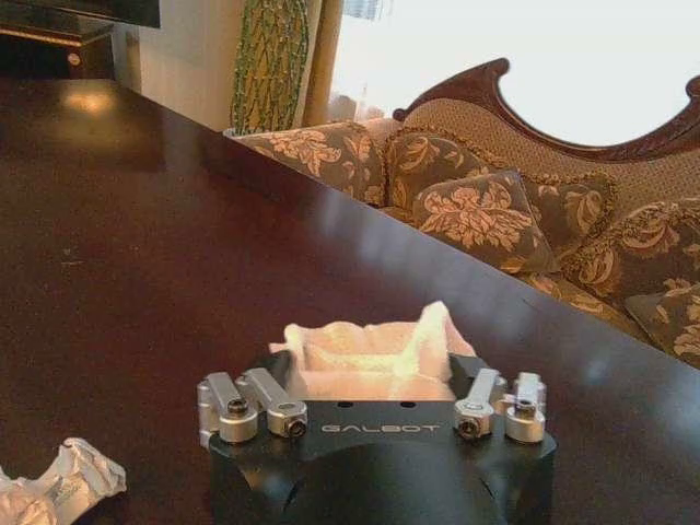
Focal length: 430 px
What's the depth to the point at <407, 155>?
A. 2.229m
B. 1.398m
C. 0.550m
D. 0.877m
B
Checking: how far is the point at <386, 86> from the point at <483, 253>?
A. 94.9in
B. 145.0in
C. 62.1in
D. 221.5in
C
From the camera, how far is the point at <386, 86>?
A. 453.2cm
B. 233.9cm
B
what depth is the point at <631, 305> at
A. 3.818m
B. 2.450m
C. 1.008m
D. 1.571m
C
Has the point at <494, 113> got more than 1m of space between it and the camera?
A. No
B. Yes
B
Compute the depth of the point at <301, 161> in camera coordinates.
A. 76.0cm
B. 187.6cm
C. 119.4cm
C
